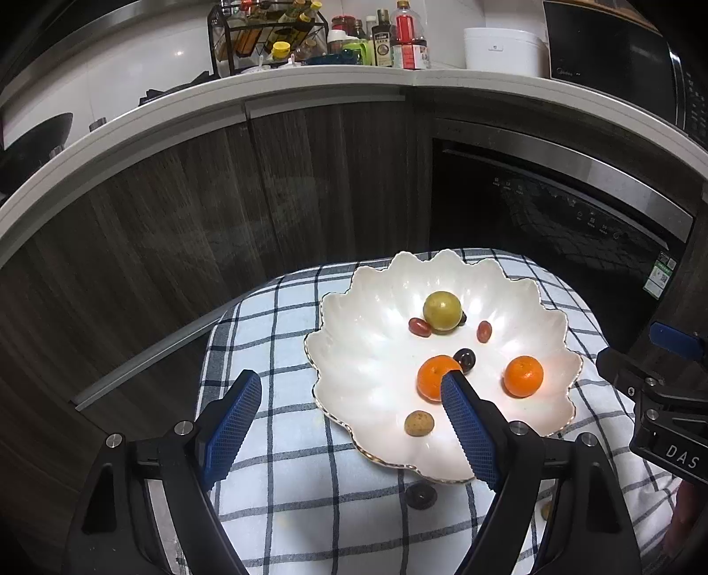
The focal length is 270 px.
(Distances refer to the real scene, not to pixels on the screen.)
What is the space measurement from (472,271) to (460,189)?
316 mm

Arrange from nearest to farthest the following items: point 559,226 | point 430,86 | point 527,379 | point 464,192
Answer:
1. point 527,379
2. point 559,226
3. point 430,86
4. point 464,192

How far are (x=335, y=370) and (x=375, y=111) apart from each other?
50.0 cm

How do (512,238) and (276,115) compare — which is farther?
(512,238)

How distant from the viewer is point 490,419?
7.4cm

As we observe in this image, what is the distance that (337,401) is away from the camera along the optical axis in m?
0.23

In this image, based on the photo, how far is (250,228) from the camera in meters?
0.44

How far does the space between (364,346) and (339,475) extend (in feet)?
0.49

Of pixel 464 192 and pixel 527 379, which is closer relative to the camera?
pixel 527 379

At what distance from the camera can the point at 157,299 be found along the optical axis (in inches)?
15.22

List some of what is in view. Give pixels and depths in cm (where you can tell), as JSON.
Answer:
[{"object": "white scalloped plate", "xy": [354, 353], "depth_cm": 29.9}, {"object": "bottle rack", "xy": [266, 36]}, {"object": "small tan fruit", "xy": [417, 422], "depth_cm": 22.2}, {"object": "dark fruit", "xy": [420, 495], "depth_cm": 17.8}, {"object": "yellow-green round fruit", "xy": [441, 311], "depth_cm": 30.1}, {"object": "white pot", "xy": [500, 48]}]

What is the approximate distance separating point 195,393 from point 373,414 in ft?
1.57

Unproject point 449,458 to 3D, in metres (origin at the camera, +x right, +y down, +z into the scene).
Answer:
(0.088, 0.141, 0.202)

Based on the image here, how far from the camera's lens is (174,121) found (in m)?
0.26

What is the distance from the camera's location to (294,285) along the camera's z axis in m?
0.43

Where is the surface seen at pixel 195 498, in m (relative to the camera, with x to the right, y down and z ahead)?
(-0.037, 0.047, 0.044)

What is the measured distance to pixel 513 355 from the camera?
0.28 meters

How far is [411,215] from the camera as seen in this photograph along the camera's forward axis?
686 millimetres
